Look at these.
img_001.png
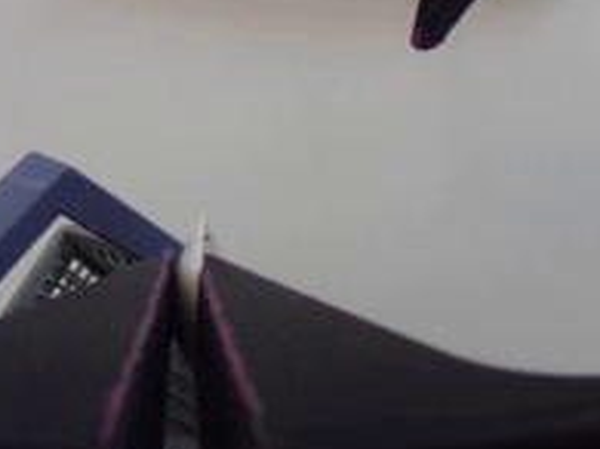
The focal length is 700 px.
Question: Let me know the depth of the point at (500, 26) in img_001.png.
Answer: 396 millimetres or so.

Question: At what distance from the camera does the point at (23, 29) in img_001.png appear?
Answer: Roughly 561 millimetres.

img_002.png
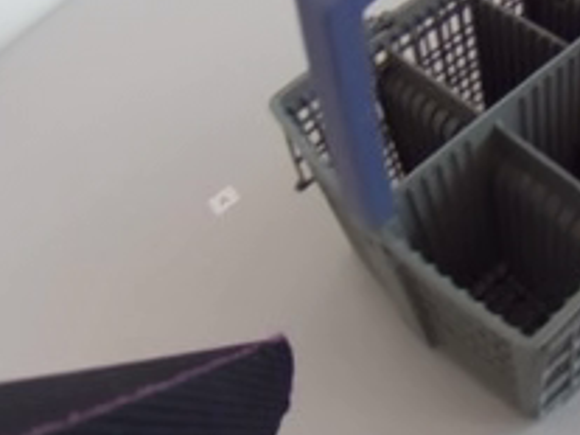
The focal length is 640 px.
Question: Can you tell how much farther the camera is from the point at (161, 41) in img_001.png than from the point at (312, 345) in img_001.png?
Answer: 425 millimetres more distance.

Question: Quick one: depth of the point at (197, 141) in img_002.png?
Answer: 441 millimetres or so.

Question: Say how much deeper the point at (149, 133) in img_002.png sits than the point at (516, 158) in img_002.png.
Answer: 236 millimetres.

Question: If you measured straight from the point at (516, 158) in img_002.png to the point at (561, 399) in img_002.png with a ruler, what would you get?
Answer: Straight line: 115 millimetres.

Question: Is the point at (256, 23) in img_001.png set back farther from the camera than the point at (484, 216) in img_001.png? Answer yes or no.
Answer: yes

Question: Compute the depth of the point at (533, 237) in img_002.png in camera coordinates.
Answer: Around 245 millimetres.

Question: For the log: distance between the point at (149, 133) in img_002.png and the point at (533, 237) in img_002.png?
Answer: About 307 millimetres, straight-line.

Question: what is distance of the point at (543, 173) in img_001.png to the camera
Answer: Depth: 345 millimetres.

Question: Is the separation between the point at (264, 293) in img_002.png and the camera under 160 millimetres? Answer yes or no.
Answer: no

